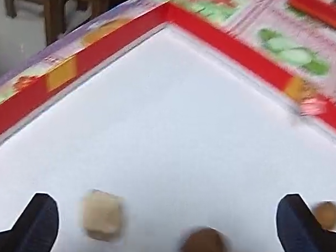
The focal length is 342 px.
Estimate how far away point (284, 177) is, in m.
0.228
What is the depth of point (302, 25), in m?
0.386
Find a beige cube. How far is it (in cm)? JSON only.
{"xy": [104, 215], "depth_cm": 16.9}
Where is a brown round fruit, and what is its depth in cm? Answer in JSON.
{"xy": [203, 248], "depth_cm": 16.2}
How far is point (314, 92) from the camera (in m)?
0.253
